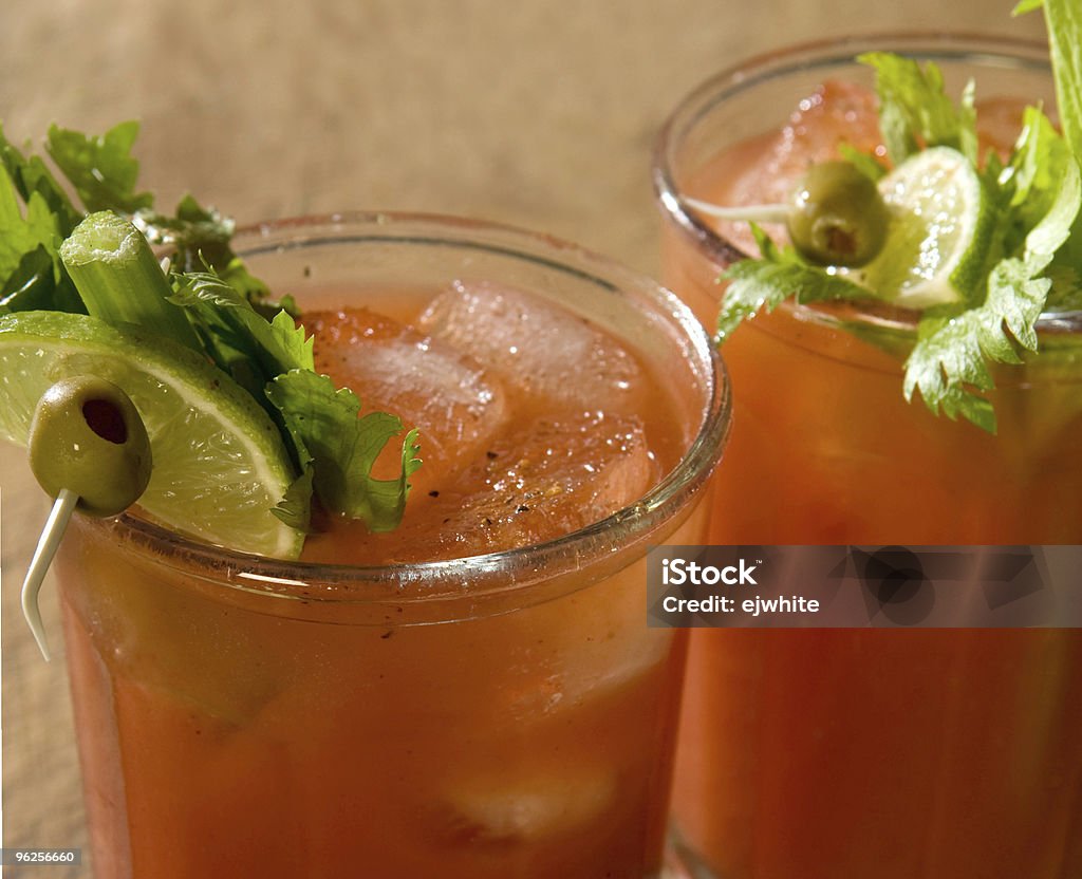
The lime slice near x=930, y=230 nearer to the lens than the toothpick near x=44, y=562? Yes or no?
no
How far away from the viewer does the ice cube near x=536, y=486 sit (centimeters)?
32.1 cm
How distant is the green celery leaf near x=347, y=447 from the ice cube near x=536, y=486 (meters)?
0.029 m
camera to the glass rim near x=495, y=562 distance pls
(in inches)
11.7 in
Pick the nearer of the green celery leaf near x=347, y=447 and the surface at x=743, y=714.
the green celery leaf near x=347, y=447
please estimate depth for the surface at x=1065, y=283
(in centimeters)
34.3 cm
